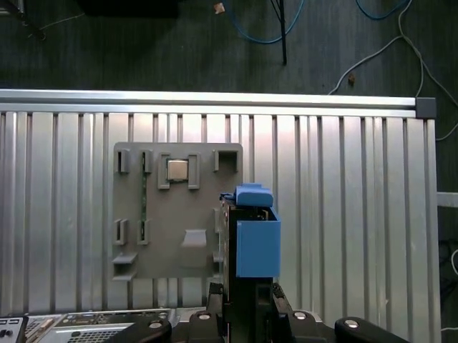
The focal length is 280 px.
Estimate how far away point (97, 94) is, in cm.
45.4
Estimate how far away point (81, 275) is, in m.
0.441
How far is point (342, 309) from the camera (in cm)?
47.5
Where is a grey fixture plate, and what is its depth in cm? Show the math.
Pixel: (139, 254)
Edges: (176, 276), (177, 143)
Size in the image = √((177 - 176)² + (276 - 143)²) = 133 px
Physical size ≈ 21.3 cm
Distance = focal length · physical size / size in the image = 280 · 21.3 / 133 = 44.8 cm
